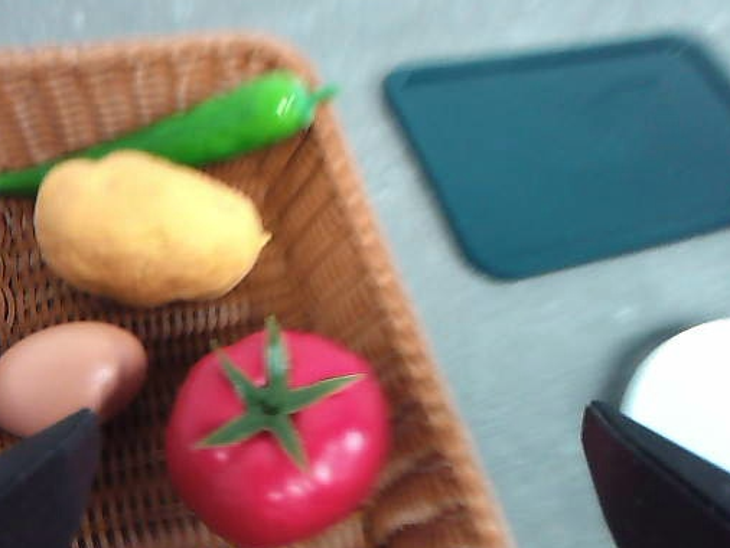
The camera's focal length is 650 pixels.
Q1. Pick the nearer of the spot at (166, 6) and the spot at (329, 217).
A1. The spot at (329, 217)

Q2. what is distance of the spot at (544, 257) to the camera
(in m)
A2. 0.373 m

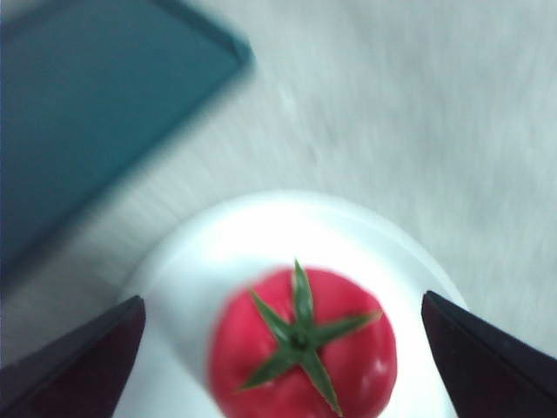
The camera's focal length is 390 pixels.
Q3. Pick the nearer of the spot at (66, 357) and the spot at (341, 37).
A3. The spot at (66, 357)

Q4. what is distance of the spot at (351, 72) to the camera
(in m)
A4. 0.320 m

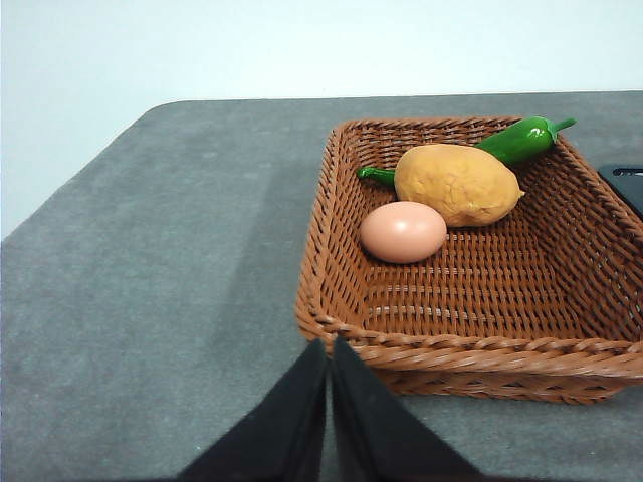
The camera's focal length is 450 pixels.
Q5. Pick the nearer of the spot at (46, 16) and the spot at (527, 401).
A5. The spot at (527, 401)

Q6. what is distance of the spot at (359, 186) to the camera
(in m)
A6. 0.394 m

